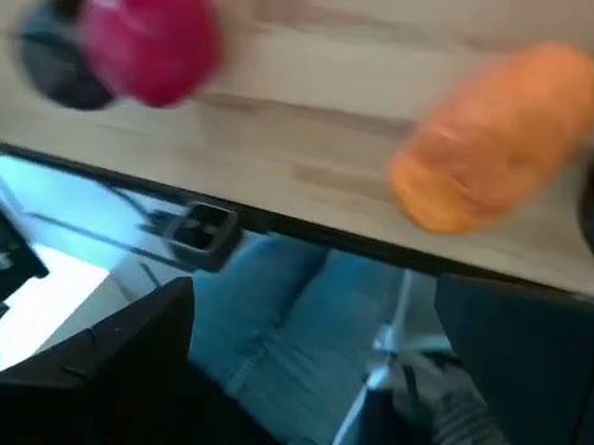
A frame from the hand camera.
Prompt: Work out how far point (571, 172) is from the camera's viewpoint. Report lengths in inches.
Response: About 7.6 in

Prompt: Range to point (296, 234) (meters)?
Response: About 0.303 m

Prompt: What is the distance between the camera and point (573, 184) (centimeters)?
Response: About 19.6 cm

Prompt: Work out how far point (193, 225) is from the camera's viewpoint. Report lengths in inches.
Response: About 12.0 in

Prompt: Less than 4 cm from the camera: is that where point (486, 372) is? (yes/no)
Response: No

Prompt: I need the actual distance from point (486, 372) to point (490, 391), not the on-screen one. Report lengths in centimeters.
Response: About 0.4 cm

